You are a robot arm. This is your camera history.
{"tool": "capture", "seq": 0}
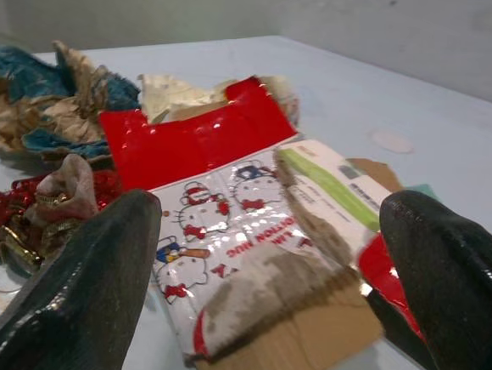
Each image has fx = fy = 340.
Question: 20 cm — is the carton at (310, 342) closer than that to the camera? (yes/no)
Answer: yes

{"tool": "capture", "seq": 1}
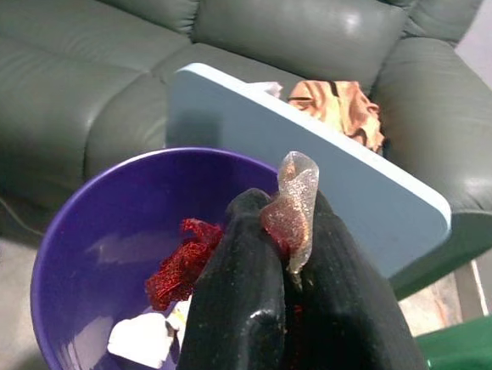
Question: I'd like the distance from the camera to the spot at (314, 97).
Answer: 80.4 cm

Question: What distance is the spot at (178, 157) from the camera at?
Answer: 39.8 cm

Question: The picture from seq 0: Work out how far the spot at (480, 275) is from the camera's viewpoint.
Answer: 6.1 cm

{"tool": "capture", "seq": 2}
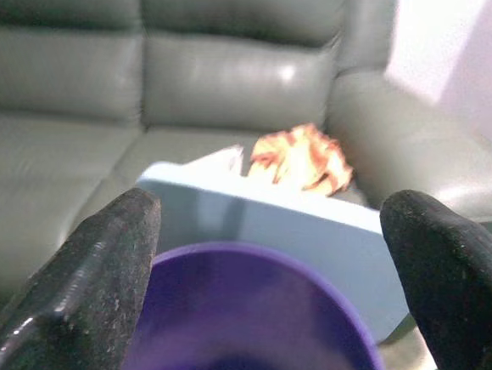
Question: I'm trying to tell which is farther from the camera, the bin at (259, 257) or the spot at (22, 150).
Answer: the spot at (22, 150)

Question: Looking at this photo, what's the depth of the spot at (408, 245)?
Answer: 8.5 cm

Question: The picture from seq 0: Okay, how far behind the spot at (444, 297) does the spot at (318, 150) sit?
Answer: 19.2 cm

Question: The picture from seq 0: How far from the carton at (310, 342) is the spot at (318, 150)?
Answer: 15.7 cm

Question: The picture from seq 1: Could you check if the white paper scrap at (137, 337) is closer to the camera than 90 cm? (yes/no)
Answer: yes

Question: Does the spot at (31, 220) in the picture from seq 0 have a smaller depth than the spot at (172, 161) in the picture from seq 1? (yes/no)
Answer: yes

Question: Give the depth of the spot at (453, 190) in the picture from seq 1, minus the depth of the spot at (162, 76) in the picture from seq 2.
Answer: -37.0 cm

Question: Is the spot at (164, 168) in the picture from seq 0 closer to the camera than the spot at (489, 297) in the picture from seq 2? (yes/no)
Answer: no

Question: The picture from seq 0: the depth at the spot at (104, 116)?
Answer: 20.6 cm

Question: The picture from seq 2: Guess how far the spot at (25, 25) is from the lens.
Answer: 91.9 cm

